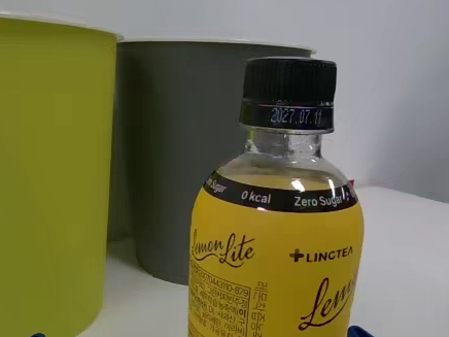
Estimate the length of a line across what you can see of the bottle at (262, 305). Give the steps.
Real span ≈ 5.9 cm
Endpoints: (189, 303), (350, 309)
Span in the image = √((350 - 189)² + (309 - 303)²) = 161 px
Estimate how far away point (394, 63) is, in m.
0.709
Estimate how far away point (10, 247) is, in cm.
26.5
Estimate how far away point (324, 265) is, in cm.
12.6
